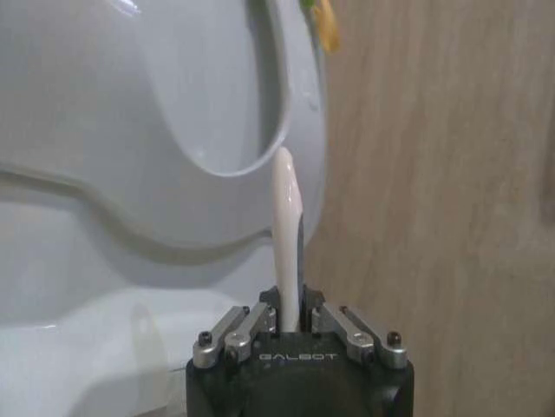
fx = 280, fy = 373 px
Need depth of pixel <277, 297> from the camera. Give it in millimeters. Answer: 190
Need depth of pixel <277, 304> from the camera. Give it in millimeters. Answer: 189
Need depth of pixel <312, 322> from the camera. Give it in millimeters. Answer: 185
Determine the distance from pixel <277, 297> to pixel <312, 322>. Give it in millimeters. Answer: 26
